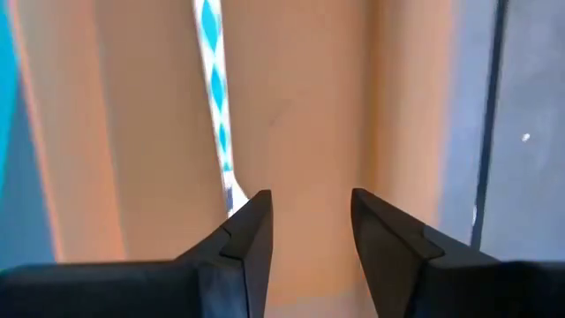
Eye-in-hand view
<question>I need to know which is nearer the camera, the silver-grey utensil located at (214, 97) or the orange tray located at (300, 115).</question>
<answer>silver-grey utensil</answer>
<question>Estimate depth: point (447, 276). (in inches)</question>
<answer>2.1</answer>
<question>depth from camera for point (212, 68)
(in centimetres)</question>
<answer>16.8</answer>
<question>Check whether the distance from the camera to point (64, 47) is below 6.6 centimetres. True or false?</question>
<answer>False.</answer>
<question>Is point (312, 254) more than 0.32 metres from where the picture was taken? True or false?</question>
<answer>False.</answer>
